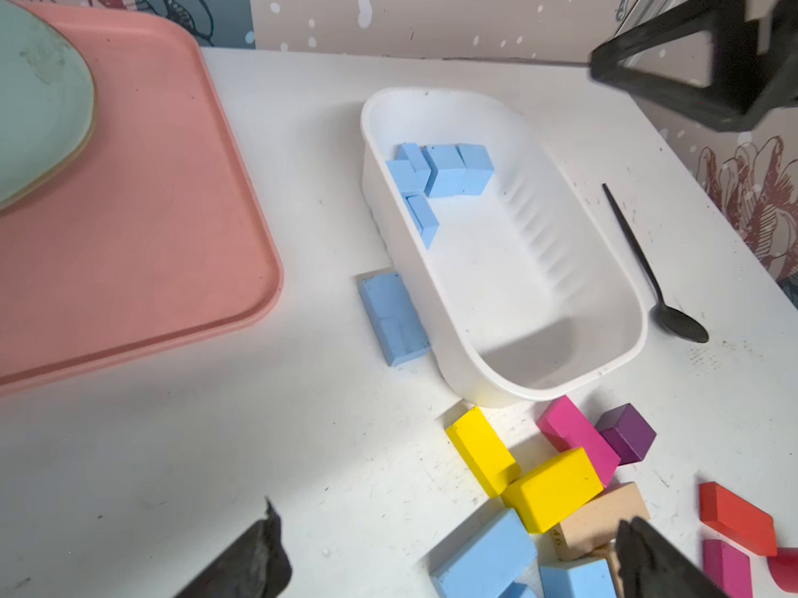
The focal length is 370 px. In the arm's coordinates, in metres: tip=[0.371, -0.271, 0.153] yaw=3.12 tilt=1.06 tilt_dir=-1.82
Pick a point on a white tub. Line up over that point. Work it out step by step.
White tub: pixel (550, 396)
Spot straight below the gripper: (356, 550)
Gap right in the picture ≈ 0.090 m
Gap up in the picture ≈ 0.071 m
Picture right, in the arm's axes = (cos(yaw), sin(yaw)) = (cos(3.12), sin(3.12)) = (-1.000, 0.022)
Picture up, in the arm's axes = (-sin(yaw), cos(yaw)) = (-0.022, -1.000)
Move = gap right * picture right + gap up * picture up = 0.090 * (-1.000, 0.022) + 0.071 * (-0.022, -1.000) = (-0.092, -0.069) m
Goal = tip + move = (0.371, -0.271) + (-0.092, -0.069) = (0.279, -0.340) m
Length of the move = sqrt((-0.092)^2 + (-0.069)^2) = 0.115 m
Lined up before the move (within 0.02 m)? 0.115 >= 0.02, so no
